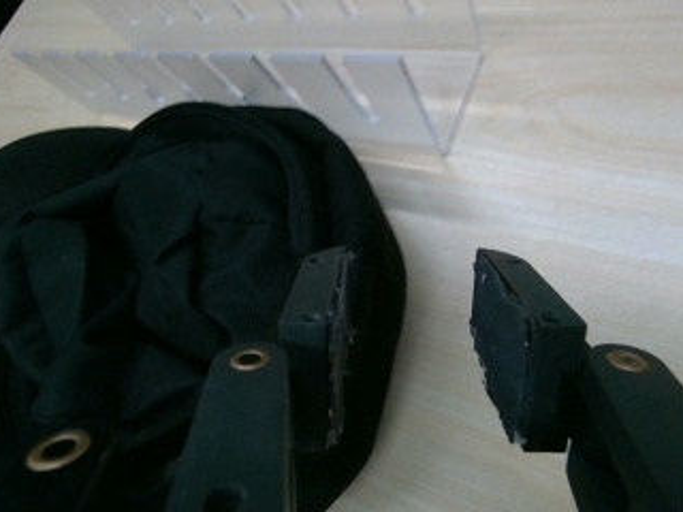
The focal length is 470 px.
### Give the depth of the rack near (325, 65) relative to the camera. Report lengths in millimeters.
189 mm

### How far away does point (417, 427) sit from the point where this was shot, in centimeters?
18.4 cm

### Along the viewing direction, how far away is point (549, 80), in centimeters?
21.5 cm

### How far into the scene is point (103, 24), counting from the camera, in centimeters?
42.7 cm

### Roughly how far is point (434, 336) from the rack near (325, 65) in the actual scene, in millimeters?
121 mm

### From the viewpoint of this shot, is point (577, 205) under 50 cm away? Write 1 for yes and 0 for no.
1

